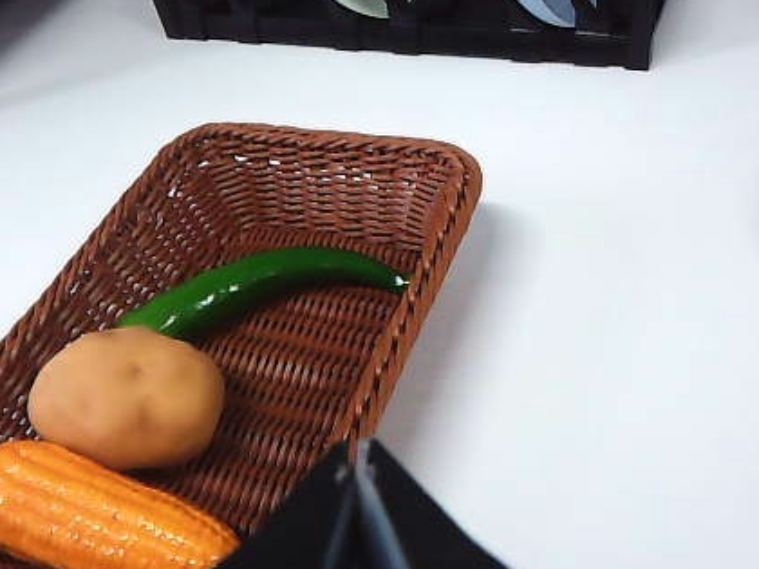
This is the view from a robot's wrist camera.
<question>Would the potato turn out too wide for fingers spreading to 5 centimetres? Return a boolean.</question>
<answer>True</answer>
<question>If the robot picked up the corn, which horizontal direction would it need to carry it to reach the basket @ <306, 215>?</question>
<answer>right</answer>
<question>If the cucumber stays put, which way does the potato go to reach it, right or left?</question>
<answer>right</answer>
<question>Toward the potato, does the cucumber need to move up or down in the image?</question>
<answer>down</answer>
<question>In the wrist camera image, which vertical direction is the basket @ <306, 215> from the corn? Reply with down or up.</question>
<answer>up</answer>
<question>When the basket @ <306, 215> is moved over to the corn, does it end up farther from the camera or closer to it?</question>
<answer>closer</answer>
